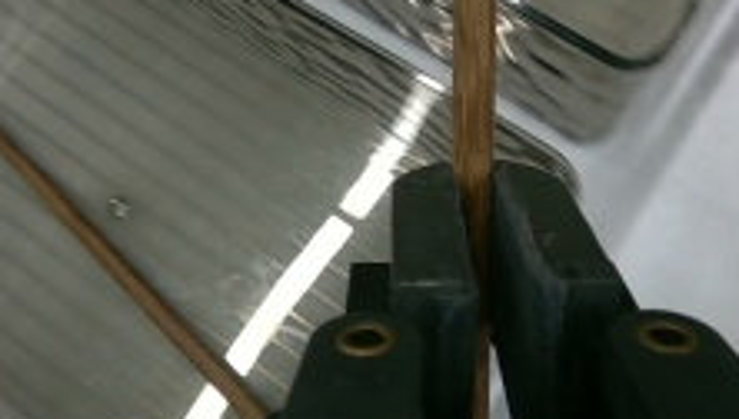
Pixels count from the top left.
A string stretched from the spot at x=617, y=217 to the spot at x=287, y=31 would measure 12.3 cm.
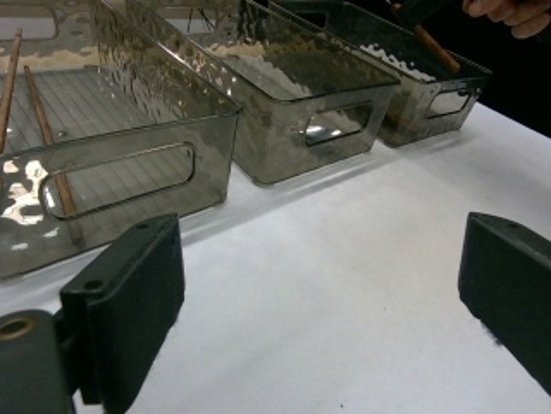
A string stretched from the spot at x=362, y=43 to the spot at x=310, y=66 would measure 18.4 cm.
